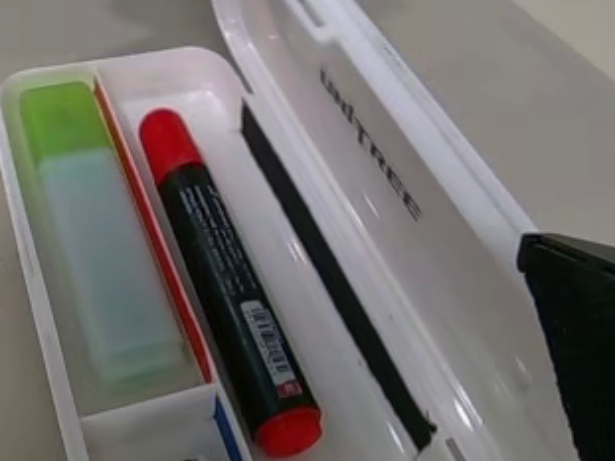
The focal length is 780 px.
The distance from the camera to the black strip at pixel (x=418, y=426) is 21.5 cm.
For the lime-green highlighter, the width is 2.7 cm.
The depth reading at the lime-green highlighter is 23.1 cm.
